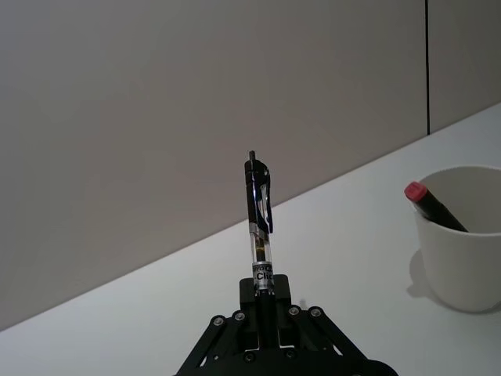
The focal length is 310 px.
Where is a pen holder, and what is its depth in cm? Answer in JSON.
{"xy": [462, 262], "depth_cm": 23.4}
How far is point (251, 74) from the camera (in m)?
0.39
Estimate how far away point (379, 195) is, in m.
0.43
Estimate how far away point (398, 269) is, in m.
0.33
